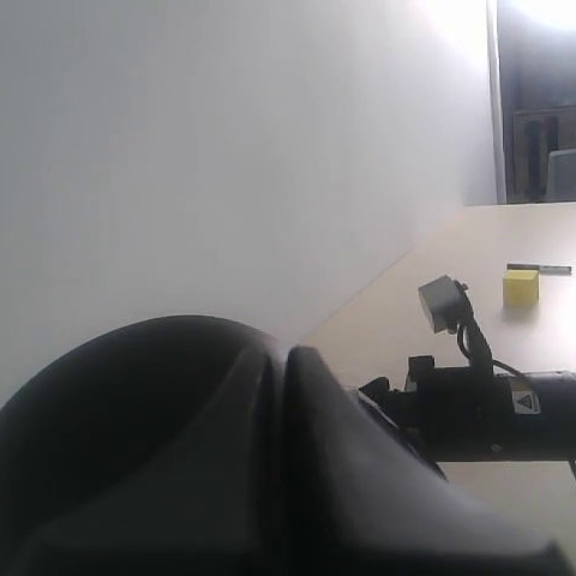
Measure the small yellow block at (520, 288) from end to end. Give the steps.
Real span: about 7.2 cm
Endpoints: (520, 270), (520, 306)
Apparent span = 306 - 270 = 36 px
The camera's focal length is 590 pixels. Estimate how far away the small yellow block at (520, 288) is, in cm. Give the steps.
Distance = focal length * real span / apparent span = 590 * 7.2 / 36 = 118.0 cm
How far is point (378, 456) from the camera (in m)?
0.076
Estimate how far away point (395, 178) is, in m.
1.490
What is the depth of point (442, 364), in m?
0.999
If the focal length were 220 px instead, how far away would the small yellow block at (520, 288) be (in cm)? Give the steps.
Distance = focal length * real span / apparent span = 220 * 7.2 / 36 = 44.0 cm
